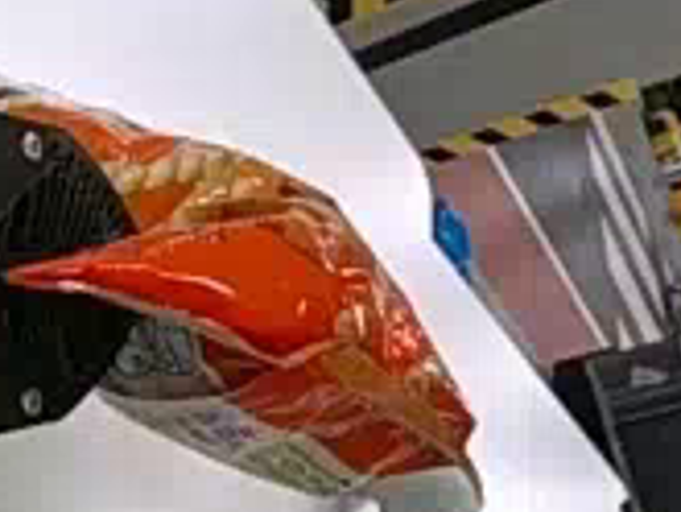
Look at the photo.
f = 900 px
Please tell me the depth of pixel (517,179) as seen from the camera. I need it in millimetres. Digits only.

4268

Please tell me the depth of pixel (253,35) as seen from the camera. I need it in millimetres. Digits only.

601

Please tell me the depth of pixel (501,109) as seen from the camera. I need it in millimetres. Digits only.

2762

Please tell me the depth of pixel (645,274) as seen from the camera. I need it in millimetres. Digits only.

7210

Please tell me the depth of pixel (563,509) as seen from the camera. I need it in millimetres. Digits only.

1008

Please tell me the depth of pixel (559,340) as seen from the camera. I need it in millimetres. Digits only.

4394

